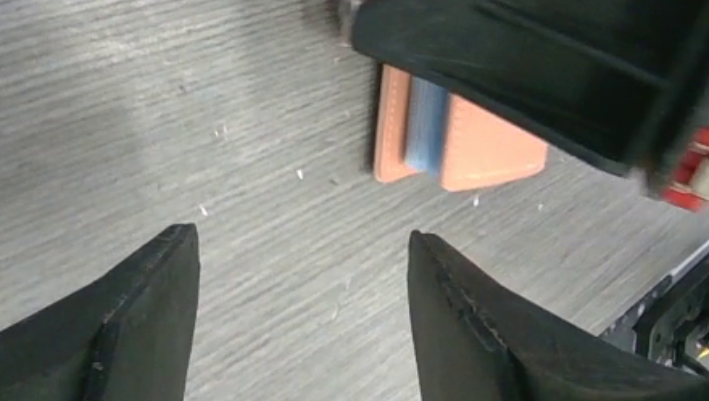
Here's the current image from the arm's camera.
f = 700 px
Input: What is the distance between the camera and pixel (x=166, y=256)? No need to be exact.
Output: 5 in from the camera.
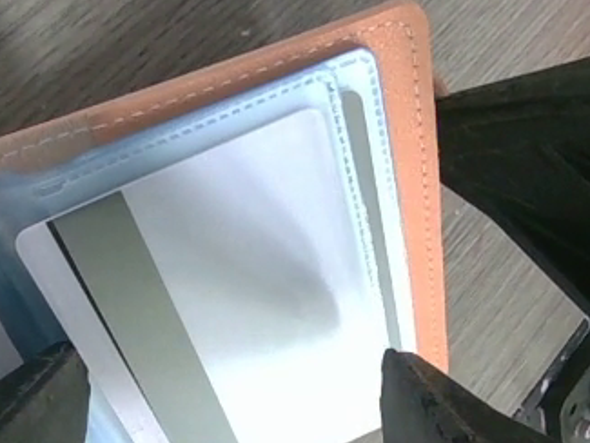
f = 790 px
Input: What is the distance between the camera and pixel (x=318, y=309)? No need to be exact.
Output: 6 in from the camera.
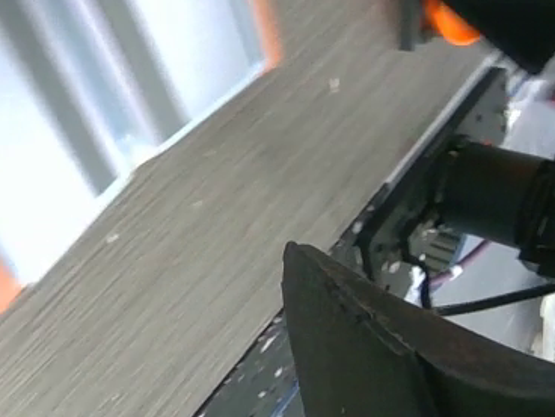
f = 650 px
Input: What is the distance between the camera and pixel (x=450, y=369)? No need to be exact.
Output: 3 in from the camera.
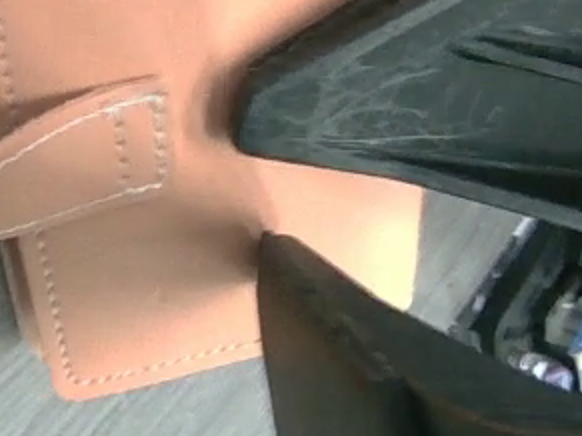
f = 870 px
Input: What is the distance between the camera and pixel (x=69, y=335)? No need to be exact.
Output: 6 in from the camera.
